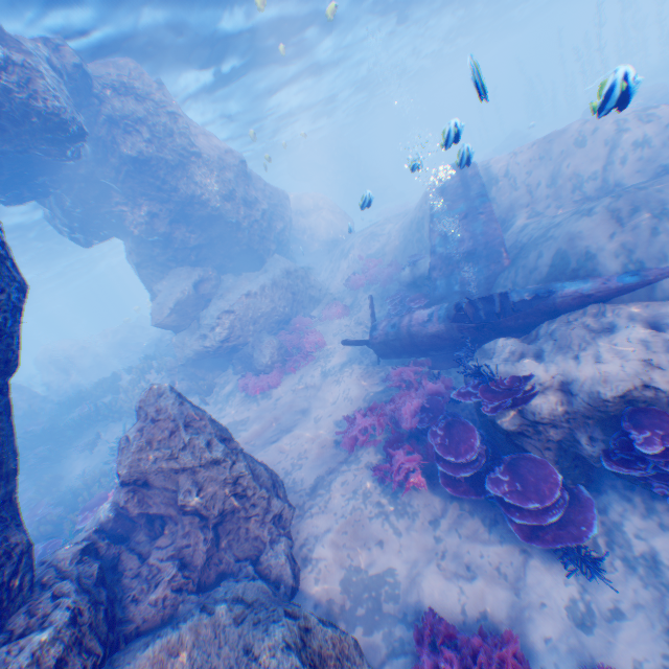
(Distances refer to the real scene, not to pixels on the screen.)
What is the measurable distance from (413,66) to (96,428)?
154 ft

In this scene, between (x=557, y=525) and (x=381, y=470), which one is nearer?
(x=557, y=525)

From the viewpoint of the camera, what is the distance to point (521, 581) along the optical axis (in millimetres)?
5590

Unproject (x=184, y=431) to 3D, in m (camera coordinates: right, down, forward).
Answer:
(-2.86, 1.84, 6.38)

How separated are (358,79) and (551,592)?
3894 centimetres

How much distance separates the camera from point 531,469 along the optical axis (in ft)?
19.5

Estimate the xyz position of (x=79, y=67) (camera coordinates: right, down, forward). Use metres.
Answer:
(-7.85, -8.24, 10.32)

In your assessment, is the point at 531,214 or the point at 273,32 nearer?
the point at 531,214

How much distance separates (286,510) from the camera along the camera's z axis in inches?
278

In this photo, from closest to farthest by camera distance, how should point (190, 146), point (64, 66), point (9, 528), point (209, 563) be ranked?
point (9, 528) < point (209, 563) < point (64, 66) < point (190, 146)

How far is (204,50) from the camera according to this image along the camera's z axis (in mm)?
14602

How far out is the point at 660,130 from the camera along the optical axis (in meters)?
9.41

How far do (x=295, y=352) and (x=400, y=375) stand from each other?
6.35m

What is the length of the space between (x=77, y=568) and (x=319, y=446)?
5.88m

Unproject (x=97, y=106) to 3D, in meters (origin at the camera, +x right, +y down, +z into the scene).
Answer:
(-8.26, -7.97, 11.67)

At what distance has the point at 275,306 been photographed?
16016 mm

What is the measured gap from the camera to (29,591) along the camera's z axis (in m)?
4.25

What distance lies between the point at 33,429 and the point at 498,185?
24.4m

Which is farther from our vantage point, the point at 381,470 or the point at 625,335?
the point at 381,470

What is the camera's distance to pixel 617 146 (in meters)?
10.0

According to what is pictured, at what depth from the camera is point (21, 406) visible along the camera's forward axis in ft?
76.5

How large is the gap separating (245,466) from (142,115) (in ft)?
43.5

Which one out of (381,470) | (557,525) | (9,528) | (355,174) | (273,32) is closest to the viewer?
(9,528)
